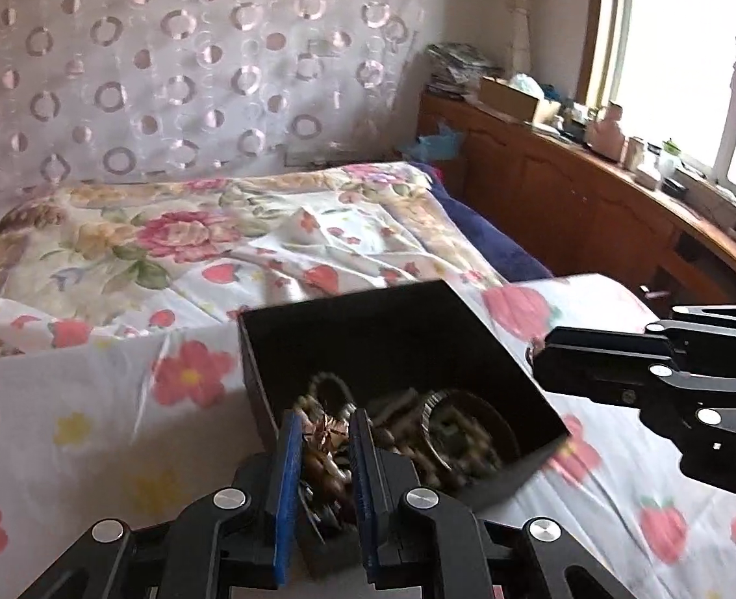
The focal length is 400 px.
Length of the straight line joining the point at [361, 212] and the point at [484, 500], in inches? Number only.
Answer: 39.1
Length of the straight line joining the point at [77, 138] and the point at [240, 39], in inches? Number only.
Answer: 34.4
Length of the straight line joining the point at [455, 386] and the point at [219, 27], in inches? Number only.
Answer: 73.3
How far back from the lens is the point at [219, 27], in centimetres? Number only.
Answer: 139.9
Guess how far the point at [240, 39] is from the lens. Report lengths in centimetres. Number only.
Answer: 147.7
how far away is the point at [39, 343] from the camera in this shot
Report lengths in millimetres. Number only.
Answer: 436
